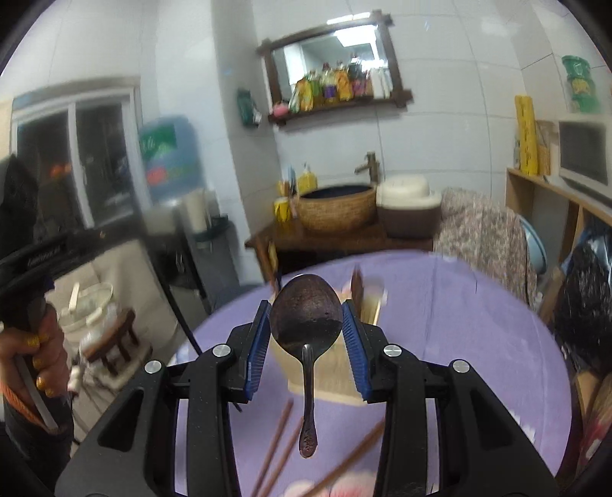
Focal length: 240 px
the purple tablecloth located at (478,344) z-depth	306mm.
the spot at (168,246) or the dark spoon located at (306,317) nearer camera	The dark spoon located at (306,317).
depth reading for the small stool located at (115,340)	471mm.
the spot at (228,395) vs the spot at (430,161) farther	The spot at (430,161).
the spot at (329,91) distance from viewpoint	967mm.
